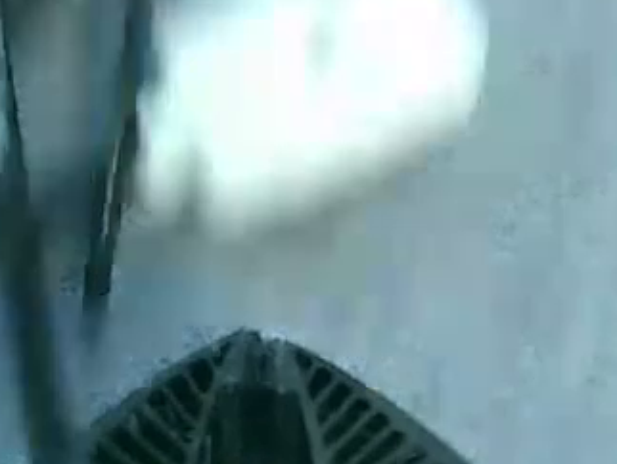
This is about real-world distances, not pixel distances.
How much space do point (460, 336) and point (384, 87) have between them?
0.062m

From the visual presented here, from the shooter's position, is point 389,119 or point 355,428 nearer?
point 355,428

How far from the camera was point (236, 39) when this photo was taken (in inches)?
8.00

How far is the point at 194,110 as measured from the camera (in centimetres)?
19.5

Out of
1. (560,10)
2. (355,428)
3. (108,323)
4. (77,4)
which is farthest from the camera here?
(560,10)

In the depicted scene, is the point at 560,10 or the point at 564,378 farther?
the point at 560,10

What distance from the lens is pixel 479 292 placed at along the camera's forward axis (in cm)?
19.2

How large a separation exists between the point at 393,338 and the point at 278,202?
1.54 inches

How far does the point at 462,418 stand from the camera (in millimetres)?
182

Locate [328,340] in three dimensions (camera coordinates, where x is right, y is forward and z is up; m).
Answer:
(0.004, 0.183, -0.023)

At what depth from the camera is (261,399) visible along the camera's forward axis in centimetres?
11.4

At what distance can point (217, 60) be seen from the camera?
7.89 inches

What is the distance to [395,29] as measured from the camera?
0.211 m

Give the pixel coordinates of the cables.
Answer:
(22,263)

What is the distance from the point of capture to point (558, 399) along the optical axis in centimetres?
18.7

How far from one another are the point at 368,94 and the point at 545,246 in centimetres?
5.4

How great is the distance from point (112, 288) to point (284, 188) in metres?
0.043

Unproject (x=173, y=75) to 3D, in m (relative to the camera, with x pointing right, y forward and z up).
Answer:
(-0.031, 0.197, 0.036)
